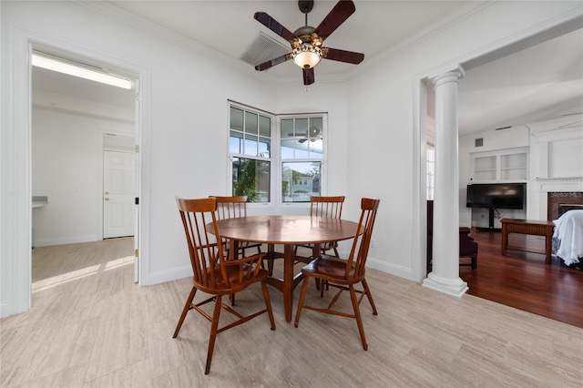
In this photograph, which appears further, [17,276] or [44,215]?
[44,215]

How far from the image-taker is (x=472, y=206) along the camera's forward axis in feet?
20.6

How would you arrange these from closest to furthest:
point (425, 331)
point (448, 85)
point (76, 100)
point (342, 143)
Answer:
point (425, 331), point (448, 85), point (342, 143), point (76, 100)

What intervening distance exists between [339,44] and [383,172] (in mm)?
1720

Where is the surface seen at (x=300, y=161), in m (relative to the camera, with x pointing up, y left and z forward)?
(0.54, -0.15, 3.60)

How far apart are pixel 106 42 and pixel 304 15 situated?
2.04m

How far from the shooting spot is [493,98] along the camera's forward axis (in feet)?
12.9

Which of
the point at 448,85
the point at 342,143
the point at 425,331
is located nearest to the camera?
the point at 425,331

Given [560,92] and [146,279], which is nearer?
[146,279]

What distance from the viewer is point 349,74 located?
10.7ft

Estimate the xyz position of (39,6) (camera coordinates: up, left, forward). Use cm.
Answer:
(164, 220, 187)

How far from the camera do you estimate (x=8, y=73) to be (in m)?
1.75

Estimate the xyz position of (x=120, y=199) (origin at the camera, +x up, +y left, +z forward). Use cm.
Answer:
(-11, 376, 471)

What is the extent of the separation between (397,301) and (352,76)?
3062 millimetres

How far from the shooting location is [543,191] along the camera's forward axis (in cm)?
527

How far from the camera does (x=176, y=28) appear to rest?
247 cm

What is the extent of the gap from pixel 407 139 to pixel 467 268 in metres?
2.06

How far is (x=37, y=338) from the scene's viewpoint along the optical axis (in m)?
1.48

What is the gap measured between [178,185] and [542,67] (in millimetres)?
5104

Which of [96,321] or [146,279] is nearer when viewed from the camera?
[96,321]

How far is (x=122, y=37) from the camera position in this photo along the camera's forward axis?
2.25m

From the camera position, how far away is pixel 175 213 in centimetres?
256

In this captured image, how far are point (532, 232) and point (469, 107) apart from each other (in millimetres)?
2555
